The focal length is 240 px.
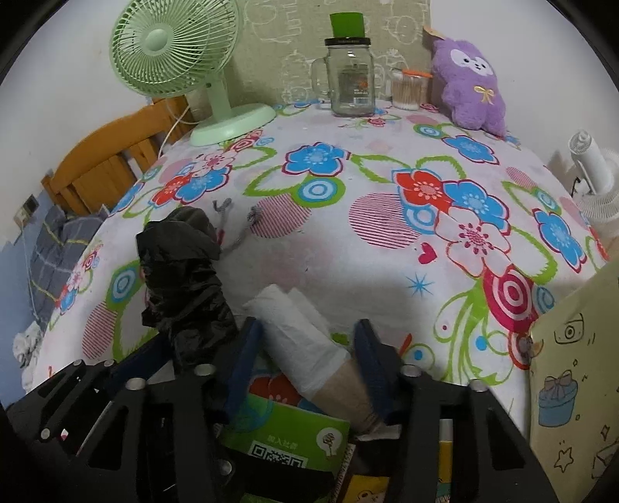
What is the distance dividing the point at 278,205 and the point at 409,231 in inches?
4.38

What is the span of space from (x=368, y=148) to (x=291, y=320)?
0.225 m

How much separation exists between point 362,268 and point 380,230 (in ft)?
0.121

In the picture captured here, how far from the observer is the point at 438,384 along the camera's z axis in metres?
0.067

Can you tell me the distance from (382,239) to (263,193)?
121mm

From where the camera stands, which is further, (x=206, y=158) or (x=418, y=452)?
(x=206, y=158)

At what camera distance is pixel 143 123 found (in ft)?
1.379

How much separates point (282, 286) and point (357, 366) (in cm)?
7.1

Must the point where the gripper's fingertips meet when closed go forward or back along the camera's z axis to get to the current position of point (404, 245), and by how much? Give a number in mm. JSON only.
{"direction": "forward", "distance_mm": 28}

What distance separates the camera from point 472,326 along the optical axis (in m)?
0.113

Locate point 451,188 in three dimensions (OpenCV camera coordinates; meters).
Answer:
(0.137, -0.073, 0.190)

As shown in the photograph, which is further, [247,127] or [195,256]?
[247,127]

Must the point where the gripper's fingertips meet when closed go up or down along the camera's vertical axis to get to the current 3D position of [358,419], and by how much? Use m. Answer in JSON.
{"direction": "down", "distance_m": 0.032}

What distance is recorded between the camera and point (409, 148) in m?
0.243

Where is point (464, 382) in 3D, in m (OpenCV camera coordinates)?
(0.084, 0.063, 0.096)

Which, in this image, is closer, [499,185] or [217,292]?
[217,292]

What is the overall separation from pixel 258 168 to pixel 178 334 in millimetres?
204

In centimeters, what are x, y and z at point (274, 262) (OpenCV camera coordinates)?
(-2.3, -0.2, 16.3)

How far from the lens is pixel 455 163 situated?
217mm

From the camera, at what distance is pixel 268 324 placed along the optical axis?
0.379 ft

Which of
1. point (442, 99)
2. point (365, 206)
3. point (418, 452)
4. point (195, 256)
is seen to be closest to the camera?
point (418, 452)

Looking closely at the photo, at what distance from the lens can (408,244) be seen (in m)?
0.157

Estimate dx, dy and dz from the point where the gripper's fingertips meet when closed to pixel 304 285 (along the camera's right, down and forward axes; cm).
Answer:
(-0.3, -2.4, 2.0)

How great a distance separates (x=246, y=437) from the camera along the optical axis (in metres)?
0.079

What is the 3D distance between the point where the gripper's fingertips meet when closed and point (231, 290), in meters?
0.061

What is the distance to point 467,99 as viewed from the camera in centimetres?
25.3

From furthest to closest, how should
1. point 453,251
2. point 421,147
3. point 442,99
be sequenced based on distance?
point 442,99
point 421,147
point 453,251
